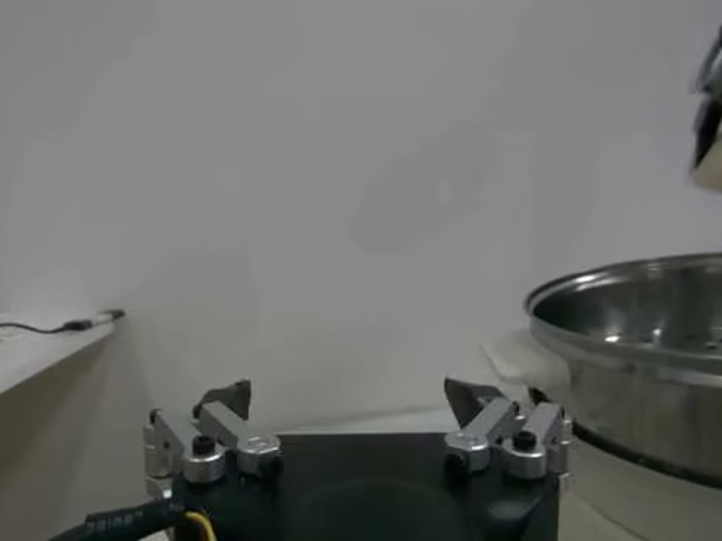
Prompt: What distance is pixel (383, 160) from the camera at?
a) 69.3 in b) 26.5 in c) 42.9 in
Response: b)

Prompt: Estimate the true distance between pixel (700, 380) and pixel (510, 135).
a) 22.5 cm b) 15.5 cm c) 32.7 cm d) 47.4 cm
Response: d)

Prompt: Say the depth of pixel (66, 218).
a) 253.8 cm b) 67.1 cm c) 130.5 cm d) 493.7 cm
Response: b)

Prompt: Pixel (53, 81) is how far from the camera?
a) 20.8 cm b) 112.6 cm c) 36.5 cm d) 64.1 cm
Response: d)

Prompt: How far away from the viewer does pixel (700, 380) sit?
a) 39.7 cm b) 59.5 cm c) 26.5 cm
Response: c)

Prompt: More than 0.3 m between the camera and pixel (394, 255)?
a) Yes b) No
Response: a)

